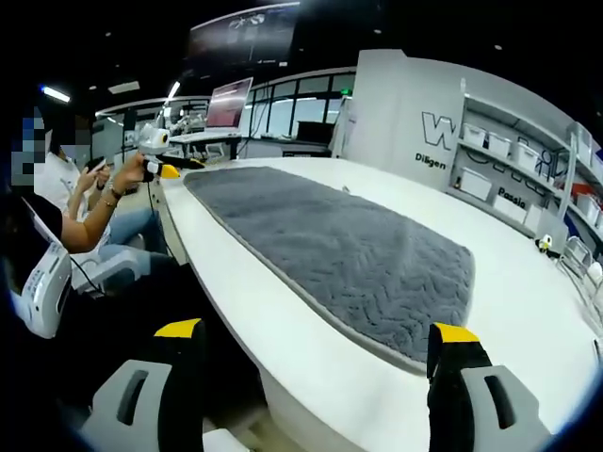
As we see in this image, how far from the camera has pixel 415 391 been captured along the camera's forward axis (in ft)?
0.334

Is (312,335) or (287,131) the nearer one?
(312,335)

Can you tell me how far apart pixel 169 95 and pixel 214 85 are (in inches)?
59.42

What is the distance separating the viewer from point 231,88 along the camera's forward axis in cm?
65.4

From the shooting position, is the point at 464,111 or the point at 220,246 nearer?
the point at 220,246

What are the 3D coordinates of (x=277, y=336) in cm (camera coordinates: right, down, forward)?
(-2.9, 8.1, 14.3)

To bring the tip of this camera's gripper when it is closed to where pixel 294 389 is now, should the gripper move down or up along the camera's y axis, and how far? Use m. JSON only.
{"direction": "down", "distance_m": 0.049}

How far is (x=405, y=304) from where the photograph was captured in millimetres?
183

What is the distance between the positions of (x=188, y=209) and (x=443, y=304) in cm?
42.7

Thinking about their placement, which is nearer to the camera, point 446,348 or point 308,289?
point 446,348

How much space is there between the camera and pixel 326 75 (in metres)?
3.358

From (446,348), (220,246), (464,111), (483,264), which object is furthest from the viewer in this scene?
(464,111)

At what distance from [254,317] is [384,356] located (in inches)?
4.48

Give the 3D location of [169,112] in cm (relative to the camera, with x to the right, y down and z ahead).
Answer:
(-451.2, -382.6, 410.9)

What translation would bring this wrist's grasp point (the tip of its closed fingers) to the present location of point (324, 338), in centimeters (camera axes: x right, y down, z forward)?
(-0.2, 3.0, 2.0)

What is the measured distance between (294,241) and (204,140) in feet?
1.993

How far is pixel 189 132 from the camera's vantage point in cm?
335.1

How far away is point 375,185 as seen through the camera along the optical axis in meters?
0.692

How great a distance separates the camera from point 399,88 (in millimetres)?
2106

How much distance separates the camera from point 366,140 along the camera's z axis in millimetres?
2717

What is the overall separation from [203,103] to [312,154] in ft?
16.621

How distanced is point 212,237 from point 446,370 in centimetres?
28.6

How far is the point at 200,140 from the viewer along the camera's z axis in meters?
0.571

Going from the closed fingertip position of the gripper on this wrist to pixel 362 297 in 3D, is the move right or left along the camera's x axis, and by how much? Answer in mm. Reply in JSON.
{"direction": "right", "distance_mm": 38}

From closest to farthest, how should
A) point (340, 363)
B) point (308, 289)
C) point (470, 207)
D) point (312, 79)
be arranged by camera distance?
point (340, 363), point (308, 289), point (470, 207), point (312, 79)

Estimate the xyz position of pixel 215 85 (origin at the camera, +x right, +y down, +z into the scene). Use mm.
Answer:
(-2895, -4416, 4110)

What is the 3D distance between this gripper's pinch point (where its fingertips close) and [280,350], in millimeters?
49
